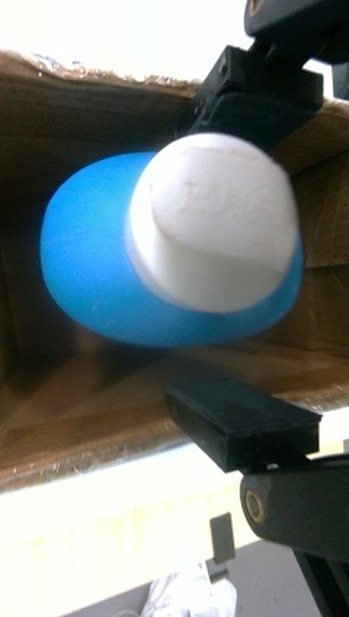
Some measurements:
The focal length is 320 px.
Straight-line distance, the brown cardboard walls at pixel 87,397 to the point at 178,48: 11 inches.
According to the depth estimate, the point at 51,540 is 10 inches from the camera.
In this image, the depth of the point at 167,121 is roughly 3 inches.
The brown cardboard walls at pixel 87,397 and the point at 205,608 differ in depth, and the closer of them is the brown cardboard walls at pixel 87,397.
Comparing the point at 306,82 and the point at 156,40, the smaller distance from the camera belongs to the point at 306,82.
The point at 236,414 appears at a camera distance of 3 inches.
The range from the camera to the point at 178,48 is 10 inches.
